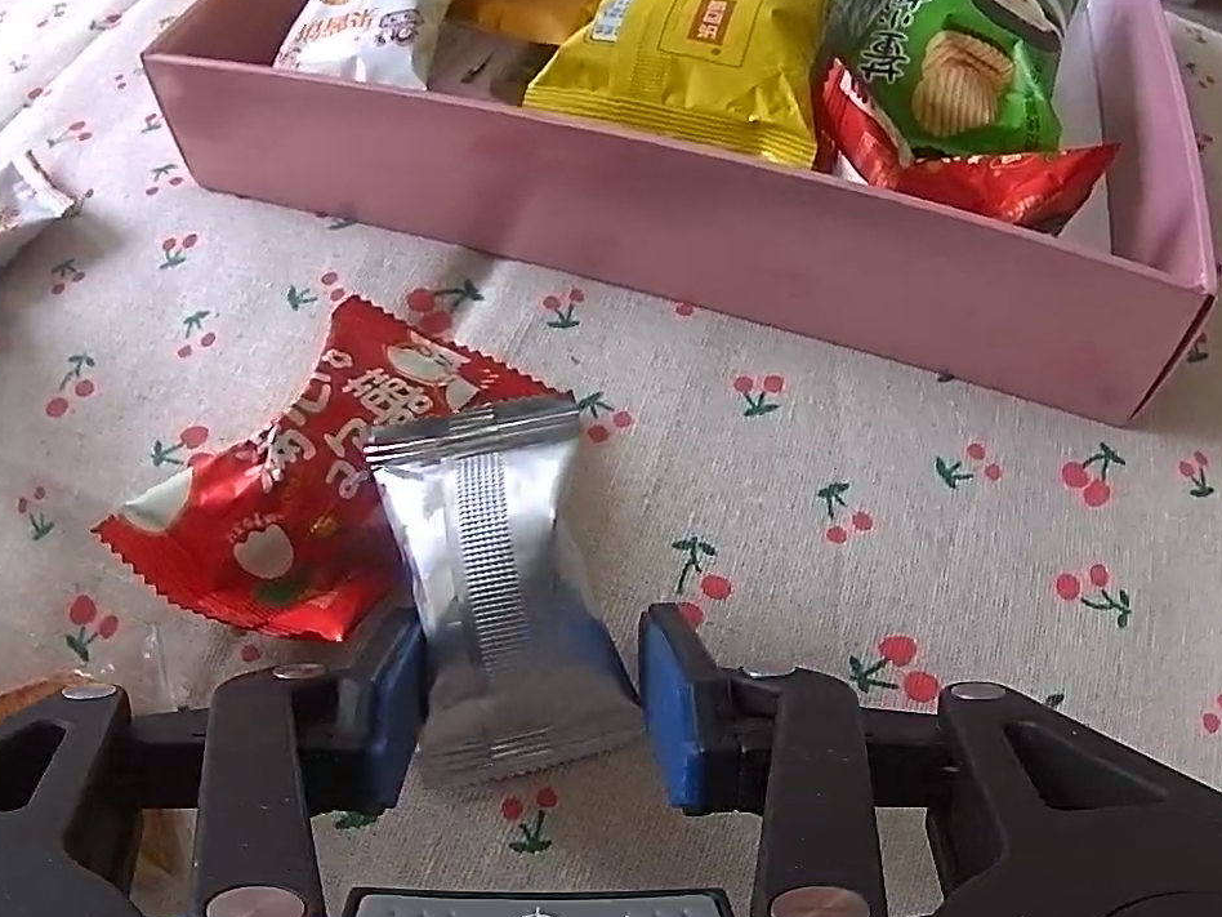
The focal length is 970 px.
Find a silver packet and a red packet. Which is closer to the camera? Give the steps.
Silver packet: at (526, 675), depth ≈ 12.6 cm
Red packet: at (276, 541), depth ≈ 16.3 cm
Comparison: 12.6 < 16.3
Answer: silver packet
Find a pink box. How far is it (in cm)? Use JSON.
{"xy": [1042, 319], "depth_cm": 17.5}
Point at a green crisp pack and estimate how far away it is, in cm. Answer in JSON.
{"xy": [957, 52], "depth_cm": 20.6}
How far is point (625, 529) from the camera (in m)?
0.184
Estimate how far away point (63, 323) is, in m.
0.225
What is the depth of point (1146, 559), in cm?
16.8
